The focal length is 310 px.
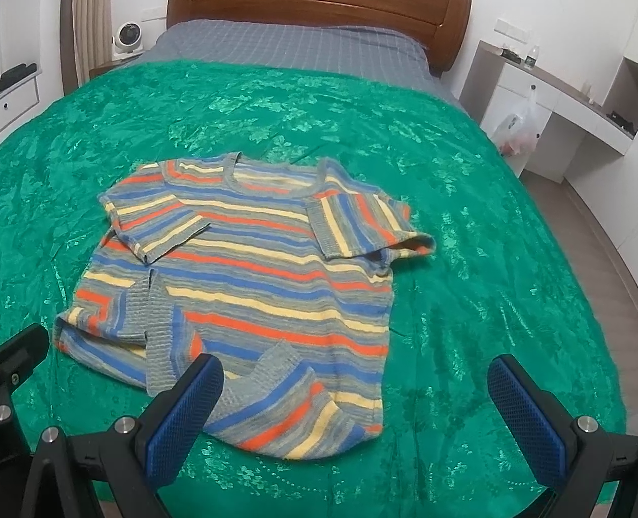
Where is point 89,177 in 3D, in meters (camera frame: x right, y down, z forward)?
(-0.426, -0.149, 0.450)

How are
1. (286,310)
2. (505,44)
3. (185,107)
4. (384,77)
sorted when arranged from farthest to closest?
(505,44) → (384,77) → (185,107) → (286,310)

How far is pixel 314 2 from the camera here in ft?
4.481

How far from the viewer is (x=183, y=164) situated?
0.488 metres

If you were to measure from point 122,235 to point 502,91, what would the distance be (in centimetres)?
180.7

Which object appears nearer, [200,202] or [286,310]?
[286,310]

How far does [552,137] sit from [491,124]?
894 mm

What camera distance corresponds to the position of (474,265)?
42.0 centimetres

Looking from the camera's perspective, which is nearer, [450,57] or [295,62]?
[295,62]

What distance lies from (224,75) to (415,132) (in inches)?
26.94

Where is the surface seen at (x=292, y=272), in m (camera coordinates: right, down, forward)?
(-0.031, 0.015, 0.364)

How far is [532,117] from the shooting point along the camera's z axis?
1348 mm

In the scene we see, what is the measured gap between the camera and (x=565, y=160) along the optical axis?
6.248 feet

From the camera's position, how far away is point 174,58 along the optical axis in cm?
107.6

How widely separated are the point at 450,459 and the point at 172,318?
0.298 meters

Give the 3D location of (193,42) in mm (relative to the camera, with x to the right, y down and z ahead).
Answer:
(-672, -1091, 1224)

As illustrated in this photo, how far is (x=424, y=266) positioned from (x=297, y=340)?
205 millimetres

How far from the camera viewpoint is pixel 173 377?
0.235 meters

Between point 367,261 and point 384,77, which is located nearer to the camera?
point 367,261

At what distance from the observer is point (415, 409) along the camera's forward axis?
0.270 m

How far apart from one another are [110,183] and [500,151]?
1.813m

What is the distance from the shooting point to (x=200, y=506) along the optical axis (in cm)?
19.1

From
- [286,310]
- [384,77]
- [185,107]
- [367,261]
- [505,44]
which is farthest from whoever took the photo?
[505,44]
